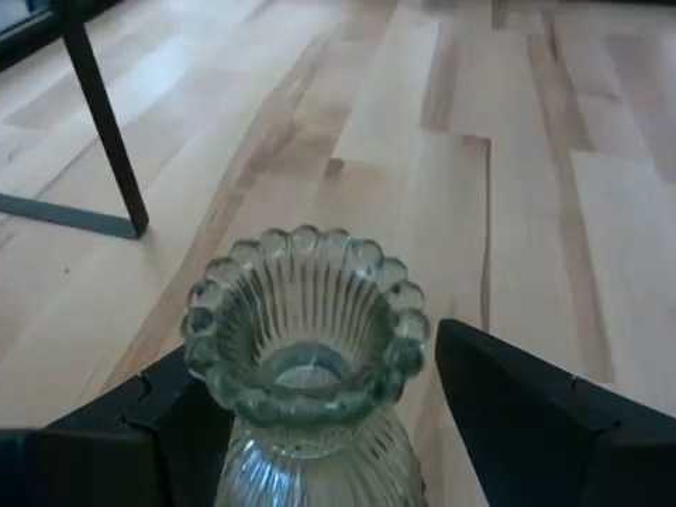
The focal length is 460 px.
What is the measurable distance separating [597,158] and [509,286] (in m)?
0.125

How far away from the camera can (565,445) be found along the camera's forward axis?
65mm

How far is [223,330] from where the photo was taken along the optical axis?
7.4 centimetres

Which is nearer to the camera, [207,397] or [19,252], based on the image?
[207,397]

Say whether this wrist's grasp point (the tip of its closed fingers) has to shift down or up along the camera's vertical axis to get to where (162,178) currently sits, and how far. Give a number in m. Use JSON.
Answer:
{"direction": "up", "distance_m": 0.062}

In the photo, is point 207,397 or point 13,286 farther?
point 13,286

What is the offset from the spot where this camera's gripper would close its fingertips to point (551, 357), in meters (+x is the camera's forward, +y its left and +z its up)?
(0.067, -0.079, -0.019)

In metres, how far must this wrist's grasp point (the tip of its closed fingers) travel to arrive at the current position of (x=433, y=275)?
0.103

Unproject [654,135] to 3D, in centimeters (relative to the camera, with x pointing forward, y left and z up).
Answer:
(29.2, -19.1, 7.1)

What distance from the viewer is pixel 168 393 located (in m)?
0.066

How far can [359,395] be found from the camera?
2.61 inches

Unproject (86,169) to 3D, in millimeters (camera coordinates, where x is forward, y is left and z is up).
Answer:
(248, 143, 48)

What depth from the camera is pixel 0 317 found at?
6.90 inches

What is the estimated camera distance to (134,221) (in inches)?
7.90

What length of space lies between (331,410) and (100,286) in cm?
16.2

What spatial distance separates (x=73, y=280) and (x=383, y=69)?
0.876 ft

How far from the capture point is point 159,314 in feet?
0.594

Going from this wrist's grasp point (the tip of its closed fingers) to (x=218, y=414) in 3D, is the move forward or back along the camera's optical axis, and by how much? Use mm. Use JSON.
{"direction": "back", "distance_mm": 26}

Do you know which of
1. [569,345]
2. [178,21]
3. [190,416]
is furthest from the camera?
[178,21]

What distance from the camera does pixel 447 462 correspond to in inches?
5.79

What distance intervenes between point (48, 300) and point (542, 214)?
23.4 cm

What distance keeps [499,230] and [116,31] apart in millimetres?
376

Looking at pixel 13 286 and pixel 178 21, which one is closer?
pixel 13 286

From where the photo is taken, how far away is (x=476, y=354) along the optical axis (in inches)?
3.48

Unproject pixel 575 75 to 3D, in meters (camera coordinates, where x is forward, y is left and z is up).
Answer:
(0.350, -0.174, 0.131)

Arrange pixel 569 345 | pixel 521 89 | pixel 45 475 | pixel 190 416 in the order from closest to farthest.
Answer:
pixel 45 475
pixel 190 416
pixel 569 345
pixel 521 89

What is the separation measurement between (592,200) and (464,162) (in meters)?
0.067
